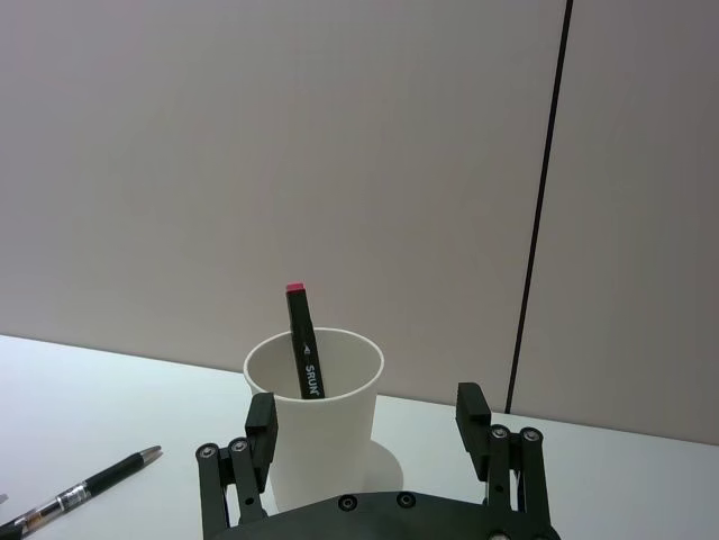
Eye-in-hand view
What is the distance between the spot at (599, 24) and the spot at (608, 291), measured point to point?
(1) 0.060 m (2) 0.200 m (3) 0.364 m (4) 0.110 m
(2) 0.200 m
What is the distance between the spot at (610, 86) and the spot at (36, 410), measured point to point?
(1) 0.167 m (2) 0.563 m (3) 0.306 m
(2) 0.563 m
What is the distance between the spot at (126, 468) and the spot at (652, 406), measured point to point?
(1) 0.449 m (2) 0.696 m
(1) 0.449 m
